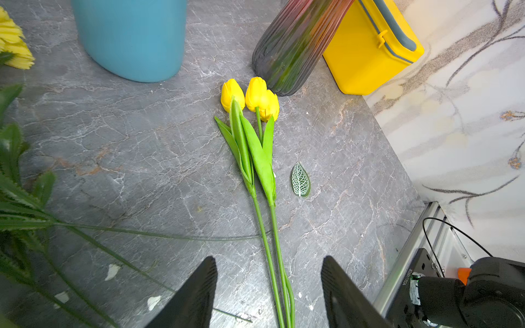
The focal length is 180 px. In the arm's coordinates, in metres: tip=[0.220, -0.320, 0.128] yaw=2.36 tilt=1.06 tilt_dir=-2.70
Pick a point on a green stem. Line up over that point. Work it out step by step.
Green stem: pixel (256, 203)
Spot straight below the gripper: (207, 266)
Offset right in the picture ≈ 0.048 m
Offset up in the picture ≈ 0.065 m
Picture right, in the arm's axes = (cos(yaw), sin(yaw)) = (cos(2.36), sin(2.36)) = (-0.710, 0.704)
Picture up, in the arm's axes = (-sin(yaw), cos(yaw)) = (-0.704, -0.710)
Move = offset right × picture right + offset up × picture up = 0.048 × (-0.710, 0.704) + 0.065 × (-0.704, -0.710) = (-0.080, -0.012) m
Goal = tip + move = (0.220, -0.320) + (-0.080, -0.012) = (0.140, -0.332) m
Length of the move = √((-0.080)² + (-0.012)²) = 0.081 m
Already lined up (within 0.02 m)? 0.081 ≥ 0.02, so no
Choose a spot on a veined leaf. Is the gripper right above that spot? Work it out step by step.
Veined leaf: pixel (299, 175)
Spot straight below the gripper: (207, 266)
Offset right in the picture ≈ 0.127 m
Offset up in the picture ≈ 0.118 m
Picture right, in the arm's axes = (cos(yaw), sin(yaw)) = (cos(2.36), sin(2.36)) = (-0.710, 0.704)
Picture up, in the arm's axes = (-sin(yaw), cos(yaw)) = (-0.704, -0.710)
Move = offset right × picture right + offset up × picture up = 0.127 × (-0.710, 0.704) + 0.118 × (-0.704, -0.710) = (-0.173, 0.006) m
Goal = tip + move = (0.220, -0.320) + (-0.173, 0.006) = (0.047, -0.314) m
Length of the move = √((-0.173)² + 0.006²) = 0.173 m
Lined up (within 0.02 m)? 0.173 ≥ 0.02, so no
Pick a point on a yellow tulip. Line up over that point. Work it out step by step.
Yellow tulip: pixel (232, 92)
Spot straight below the gripper: (207, 266)
Offset right in the picture ≈ -0.004 m
Offset up in the picture ≈ 0.191 m
Picture right, in the arm's axes = (cos(yaw), sin(yaw)) = (cos(2.36), sin(2.36)) = (-0.710, 0.704)
Picture up, in the arm's axes = (-sin(yaw), cos(yaw)) = (-0.704, -0.710)
Move = offset right × picture right + offset up × picture up = -0.004 × (-0.710, 0.704) + 0.191 × (-0.704, -0.710) = (-0.132, -0.138) m
Goal = tip + move = (0.220, -0.320) + (-0.132, -0.138) = (0.088, -0.458) m
Length of the move = √((-0.132)² + (-0.138)²) = 0.191 m
Already lined up (within 0.02 m)? 0.191 ≥ 0.02, so no
